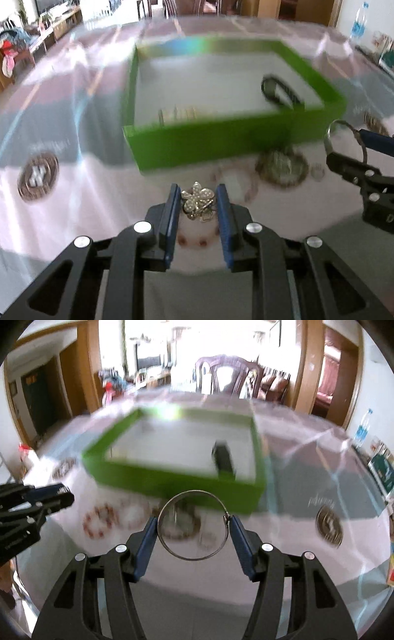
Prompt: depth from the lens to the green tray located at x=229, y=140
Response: about 20.8 cm

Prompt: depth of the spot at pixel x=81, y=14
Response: about 310.4 cm

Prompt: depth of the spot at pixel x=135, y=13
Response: about 313.8 cm

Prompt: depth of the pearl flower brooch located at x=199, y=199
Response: about 12.6 cm

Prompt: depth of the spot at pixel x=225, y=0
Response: about 76.4 cm

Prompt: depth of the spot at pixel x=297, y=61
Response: about 28.5 cm

